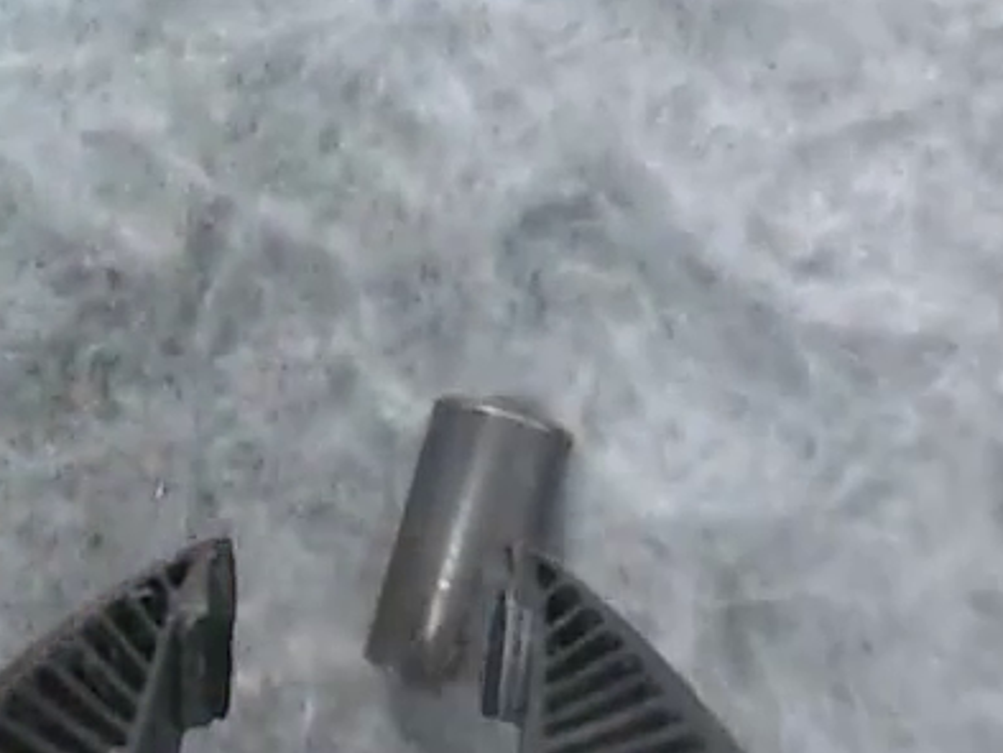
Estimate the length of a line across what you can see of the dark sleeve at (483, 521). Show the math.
Actual size: about 3.9 cm
Edge pixels: (437, 686), (516, 406)
Apparent size = sqrt((516 - 437)^2 + (686 - 406)^2) = 291 px
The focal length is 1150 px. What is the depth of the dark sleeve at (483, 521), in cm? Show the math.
Depth = focal length * actual size / apparent size = 1150 * 3.9 / 291 = 15.4 cm
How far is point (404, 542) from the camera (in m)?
0.154
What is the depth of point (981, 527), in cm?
15.1
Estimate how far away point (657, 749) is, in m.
0.096
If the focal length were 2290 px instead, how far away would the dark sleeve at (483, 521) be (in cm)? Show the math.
Depth = focal length * actual size / apparent size = 2290 * 3.9 / 291 = 30.7 cm
